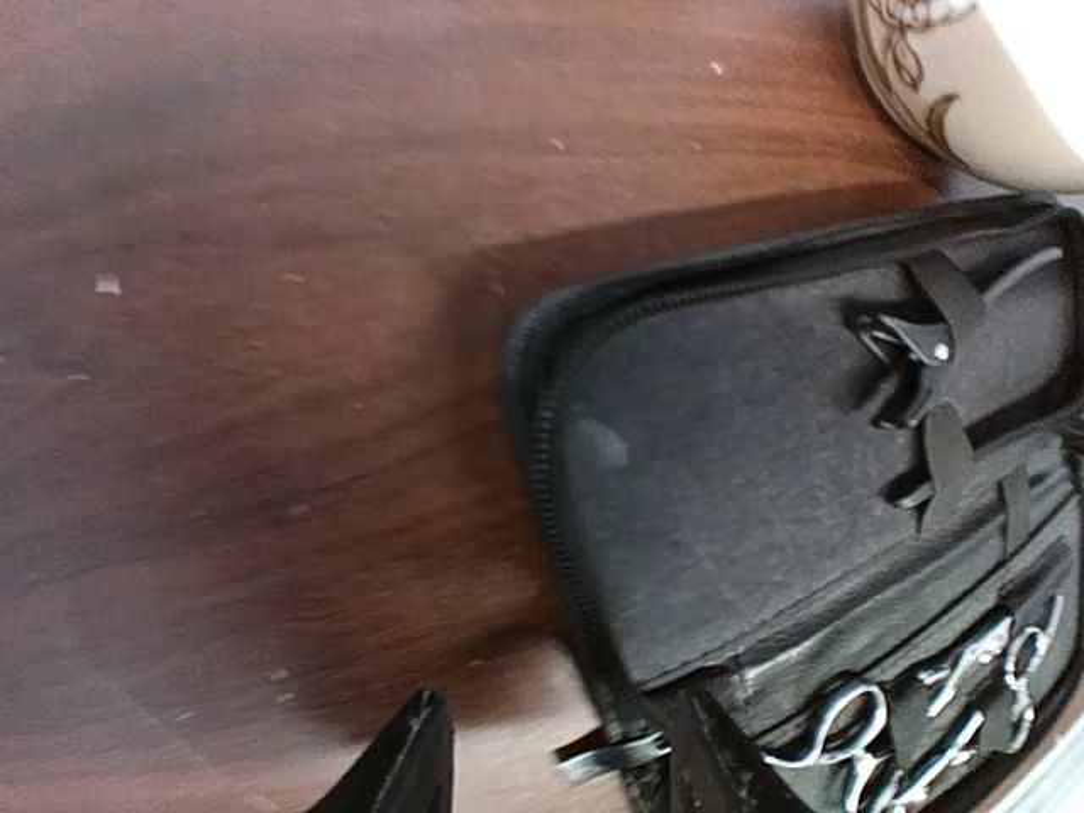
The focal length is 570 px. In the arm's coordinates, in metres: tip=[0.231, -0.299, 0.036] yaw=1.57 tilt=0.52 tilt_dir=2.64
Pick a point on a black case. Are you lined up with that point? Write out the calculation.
Black case: at (769, 534)
Spot straight below the gripper: (529, 663)
Error right in the image ≈ 0.054 m
Error up in the image ≈ 0.028 m
Image right, in the arm's axes = (cos(yaw), sin(yaw)) = (cos(1.57), sin(1.57)) = (0.001, 1.000)
Image up, in the arm's axes = (-sin(yaw), cos(yaw)) = (-1.000, 0.001)
Move = error right · image right + error up · image up = 0.054 · (0.001, 1.000) + 0.028 · (-1.000, 0.001) = (-0.028, 0.054) m
Target = tip + move = (0.231, -0.299) + (-0.028, 0.054) = (0.203, -0.245) m
Length of the move = √((-0.028)² + 0.054²) = 0.061 m
Lined up (within 0.02 m)? 0.061 ≥ 0.02, so no
